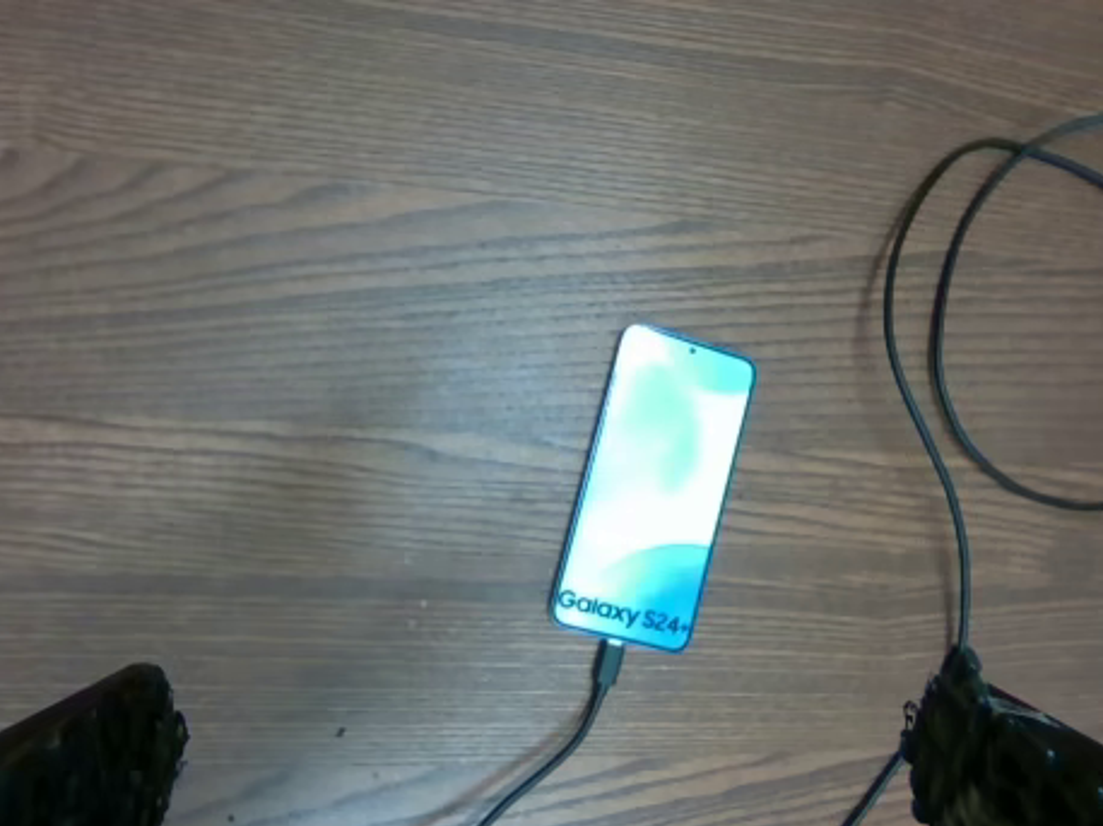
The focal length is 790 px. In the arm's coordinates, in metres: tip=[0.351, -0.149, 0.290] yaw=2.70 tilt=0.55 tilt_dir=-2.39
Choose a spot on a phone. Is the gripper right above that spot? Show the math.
Phone: pixel (680, 388)
Where the gripper would land: (422, 532)
Gap right in the picture ≈ 0.130 m
Gap up in the picture ≈ 0.075 m
Picture right, in the arm's axes = (cos(yaw), sin(yaw)) = (cos(2.70), sin(2.70)) = (-0.904, 0.427)
Picture up, in the arm's axes = (-sin(yaw), cos(yaw)) = (-0.427, -0.904)
Move = gap right × picture right + gap up × picture up = 0.130 × (-0.904, 0.427) + 0.075 × (-0.427, -0.904) = (-0.150, -0.012) m
Target = tip + move = (0.351, -0.149) + (-0.150, -0.012) = (0.201, -0.161) m
Distance to move = √((-0.150)² + (-0.012)²) = 0.150 m
Lined up (within 0.02 m)? 0.150 ≥ 0.02, so no
